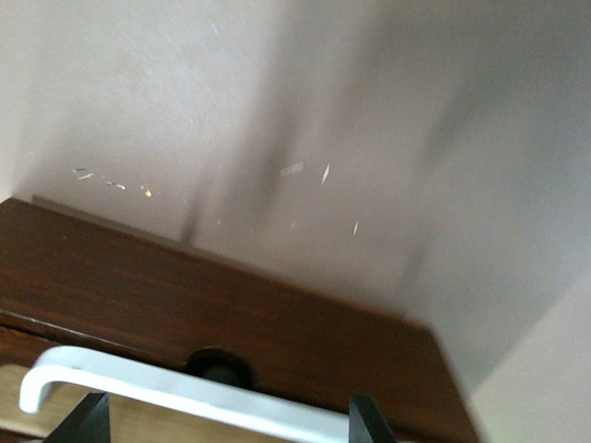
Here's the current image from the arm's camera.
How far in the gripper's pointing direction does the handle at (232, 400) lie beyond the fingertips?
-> 0.7 centimetres
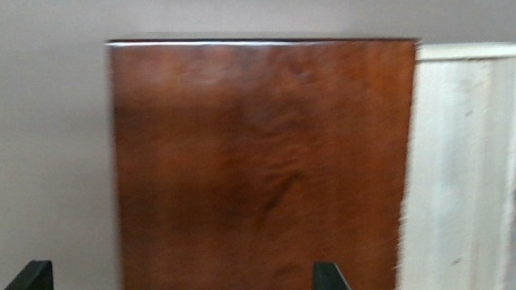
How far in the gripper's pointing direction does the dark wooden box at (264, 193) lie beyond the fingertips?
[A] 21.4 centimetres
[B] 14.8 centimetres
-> A
